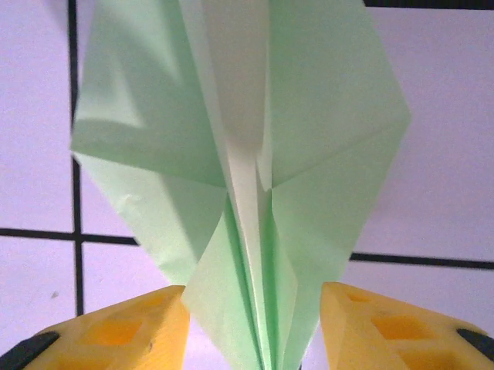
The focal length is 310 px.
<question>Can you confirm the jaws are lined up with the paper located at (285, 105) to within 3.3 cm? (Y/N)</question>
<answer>N</answer>
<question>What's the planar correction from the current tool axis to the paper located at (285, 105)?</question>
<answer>right: 1.3 cm; up: 4.8 cm</answer>
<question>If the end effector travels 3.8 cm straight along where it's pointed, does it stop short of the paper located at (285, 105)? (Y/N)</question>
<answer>Y</answer>
